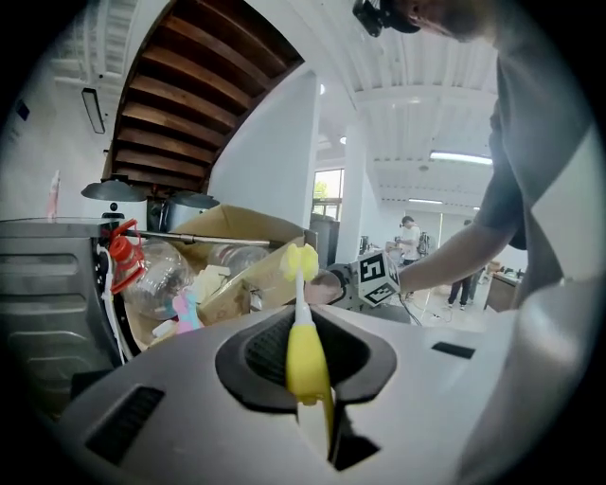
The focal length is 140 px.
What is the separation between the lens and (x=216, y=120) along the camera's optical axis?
1.081 m

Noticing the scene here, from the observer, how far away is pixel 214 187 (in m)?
1.749

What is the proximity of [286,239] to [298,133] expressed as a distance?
37.03 inches

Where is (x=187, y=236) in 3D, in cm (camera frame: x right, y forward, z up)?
(-48.9, 51.3, 0.3)

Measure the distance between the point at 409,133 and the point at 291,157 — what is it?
2.256m

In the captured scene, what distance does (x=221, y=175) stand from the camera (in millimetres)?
1649

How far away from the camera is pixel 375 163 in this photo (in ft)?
9.967

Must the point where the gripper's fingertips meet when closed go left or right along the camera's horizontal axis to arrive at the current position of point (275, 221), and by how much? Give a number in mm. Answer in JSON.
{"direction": "left", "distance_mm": 123}

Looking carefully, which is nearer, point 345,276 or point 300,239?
point 345,276

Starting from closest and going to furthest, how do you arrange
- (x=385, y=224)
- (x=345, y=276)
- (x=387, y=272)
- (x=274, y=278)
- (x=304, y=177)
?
(x=387, y=272) → (x=345, y=276) → (x=274, y=278) → (x=304, y=177) → (x=385, y=224)

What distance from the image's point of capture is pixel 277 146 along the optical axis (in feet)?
3.658

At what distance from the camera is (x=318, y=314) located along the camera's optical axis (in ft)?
0.295

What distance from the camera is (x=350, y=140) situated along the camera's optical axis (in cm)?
159.8

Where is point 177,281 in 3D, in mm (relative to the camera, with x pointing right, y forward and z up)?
(-377, 342, -136)

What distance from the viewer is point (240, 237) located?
2.567 feet

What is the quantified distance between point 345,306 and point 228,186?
1744 millimetres

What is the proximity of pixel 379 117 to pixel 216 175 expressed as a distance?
8.291 ft

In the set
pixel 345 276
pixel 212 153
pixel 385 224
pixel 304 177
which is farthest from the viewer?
pixel 385 224

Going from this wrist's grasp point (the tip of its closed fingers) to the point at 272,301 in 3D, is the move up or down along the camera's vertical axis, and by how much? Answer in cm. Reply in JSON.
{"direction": "down", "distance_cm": 15.1}

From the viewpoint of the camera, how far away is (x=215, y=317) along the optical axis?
315mm

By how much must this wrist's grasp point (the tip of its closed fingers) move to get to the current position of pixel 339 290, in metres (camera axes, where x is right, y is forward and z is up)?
(0.076, 0.189, -0.065)

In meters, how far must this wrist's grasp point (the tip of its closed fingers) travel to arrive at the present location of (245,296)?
0.310

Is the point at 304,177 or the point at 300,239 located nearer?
the point at 300,239

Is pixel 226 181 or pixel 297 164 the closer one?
pixel 297 164

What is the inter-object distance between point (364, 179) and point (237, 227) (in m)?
1.499

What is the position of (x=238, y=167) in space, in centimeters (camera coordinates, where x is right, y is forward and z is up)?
(-71.2, 143.1, 78.8)

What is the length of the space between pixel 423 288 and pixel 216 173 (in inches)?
91.67
